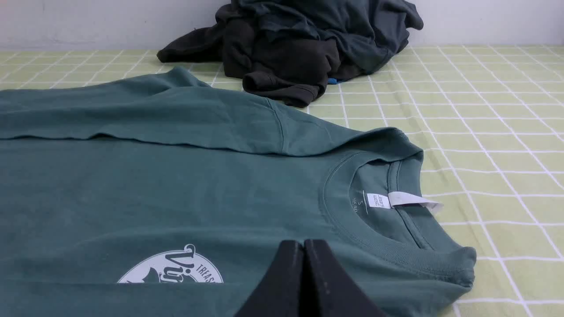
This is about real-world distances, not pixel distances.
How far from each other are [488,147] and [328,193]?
205 mm

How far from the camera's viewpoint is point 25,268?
1.000ft

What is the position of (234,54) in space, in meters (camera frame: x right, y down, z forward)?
(-0.084, -0.168, 0.602)

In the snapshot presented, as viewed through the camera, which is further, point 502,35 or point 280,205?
point 502,35

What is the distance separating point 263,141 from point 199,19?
0.383 metres

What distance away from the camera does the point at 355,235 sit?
329 millimetres

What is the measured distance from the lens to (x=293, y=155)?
1.425 ft

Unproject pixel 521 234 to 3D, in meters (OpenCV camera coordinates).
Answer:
(0.192, 0.057, 0.334)

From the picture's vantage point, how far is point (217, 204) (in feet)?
1.202

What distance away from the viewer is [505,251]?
319mm

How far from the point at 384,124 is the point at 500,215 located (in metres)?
0.183

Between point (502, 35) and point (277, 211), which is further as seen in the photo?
point (502, 35)

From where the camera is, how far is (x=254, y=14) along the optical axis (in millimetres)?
586

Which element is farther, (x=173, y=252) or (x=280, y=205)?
(x=280, y=205)

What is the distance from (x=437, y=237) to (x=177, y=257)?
209 millimetres

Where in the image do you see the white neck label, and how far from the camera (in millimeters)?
[397,200], 362 millimeters

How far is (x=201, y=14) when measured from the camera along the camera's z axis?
0.719m

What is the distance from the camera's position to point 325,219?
0.346 m
